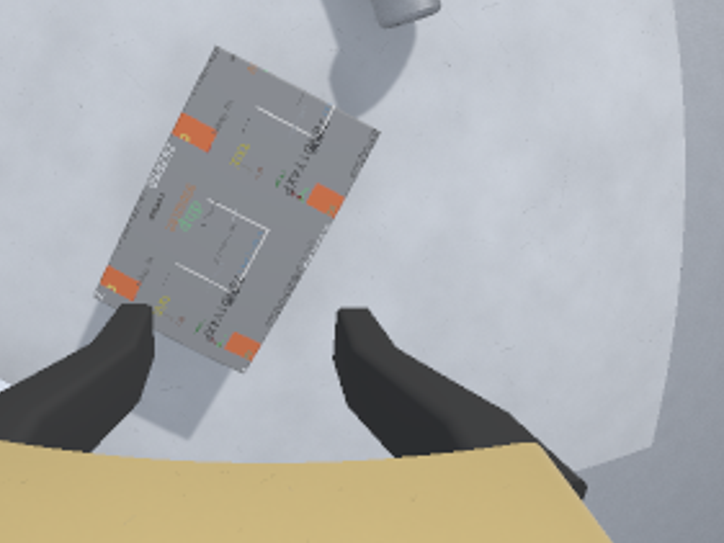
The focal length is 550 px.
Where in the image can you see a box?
(235,209)

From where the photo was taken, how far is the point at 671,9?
0.267 meters

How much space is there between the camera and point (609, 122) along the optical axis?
28.0 cm

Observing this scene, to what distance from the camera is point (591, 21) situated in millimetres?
262

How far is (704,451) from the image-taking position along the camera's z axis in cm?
134.8

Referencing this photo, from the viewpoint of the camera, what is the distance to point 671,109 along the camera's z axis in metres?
0.284

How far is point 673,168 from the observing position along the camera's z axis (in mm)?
295
